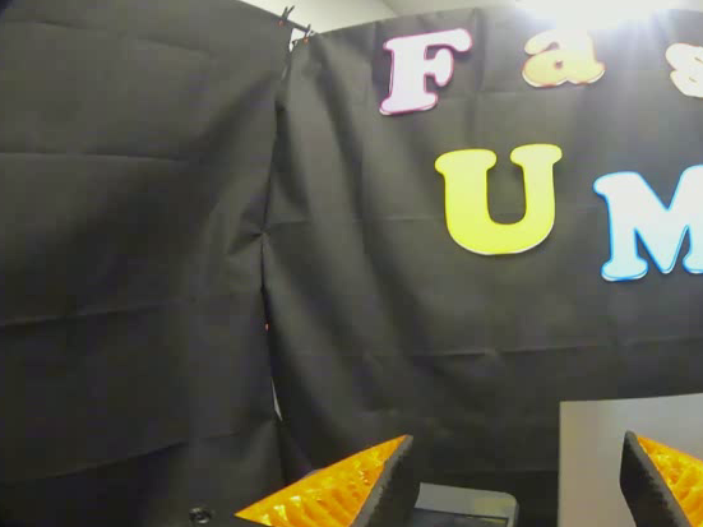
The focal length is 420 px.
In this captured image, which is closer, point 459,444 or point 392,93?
point 459,444

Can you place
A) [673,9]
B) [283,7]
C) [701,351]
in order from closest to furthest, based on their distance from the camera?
[701,351]
[673,9]
[283,7]

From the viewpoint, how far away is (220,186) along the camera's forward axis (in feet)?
3.594

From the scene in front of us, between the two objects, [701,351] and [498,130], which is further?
[498,130]

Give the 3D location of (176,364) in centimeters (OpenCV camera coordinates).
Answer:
(-44.5, 25.2, 91.9)

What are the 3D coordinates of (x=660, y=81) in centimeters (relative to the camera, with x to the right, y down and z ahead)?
(77.4, -61.4, 81.3)

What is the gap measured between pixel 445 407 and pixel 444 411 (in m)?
0.013

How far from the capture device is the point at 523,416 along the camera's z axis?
91.6 centimetres

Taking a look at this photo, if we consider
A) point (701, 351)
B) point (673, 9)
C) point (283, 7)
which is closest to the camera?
point (701, 351)

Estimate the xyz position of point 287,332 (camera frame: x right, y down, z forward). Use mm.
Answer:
(-179, 201, 1104)

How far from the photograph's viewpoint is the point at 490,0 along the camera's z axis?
7.574 feet

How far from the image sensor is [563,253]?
0.927 m

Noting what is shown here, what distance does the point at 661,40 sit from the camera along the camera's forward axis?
32.32 inches

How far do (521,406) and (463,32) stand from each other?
126.9cm

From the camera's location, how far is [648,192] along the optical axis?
81.3 centimetres

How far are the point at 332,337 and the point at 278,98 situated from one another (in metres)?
0.851

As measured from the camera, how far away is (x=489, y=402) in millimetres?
957

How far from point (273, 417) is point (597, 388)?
851 millimetres

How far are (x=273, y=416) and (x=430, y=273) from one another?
61.3cm

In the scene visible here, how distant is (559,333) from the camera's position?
0.907m

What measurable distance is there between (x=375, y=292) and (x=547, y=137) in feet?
2.149

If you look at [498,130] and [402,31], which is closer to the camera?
[498,130]

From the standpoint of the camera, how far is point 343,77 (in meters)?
1.211
